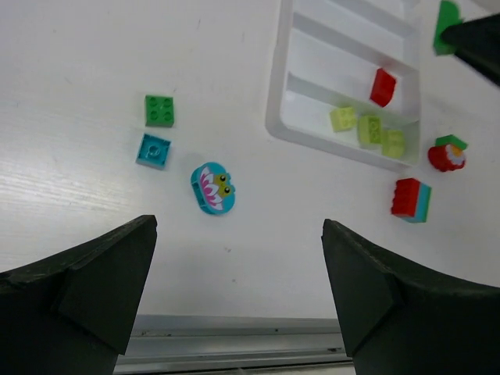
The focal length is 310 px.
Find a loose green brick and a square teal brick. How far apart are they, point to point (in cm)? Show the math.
Loose green brick: at (160, 109), depth ≈ 35.5 cm
Square teal brick: at (154, 151), depth ≈ 35.4 cm
Gap across the image ≈ 4.9 cm
Depth gap = 35.5 − 35.4 = 0.1 cm
Straight-line distance = √(gap across the image² + depth gap²) = √(4.9² + 0.1²) = 4.9 cm
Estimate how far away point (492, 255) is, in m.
0.625
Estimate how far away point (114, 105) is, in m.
0.352
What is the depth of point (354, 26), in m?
0.520
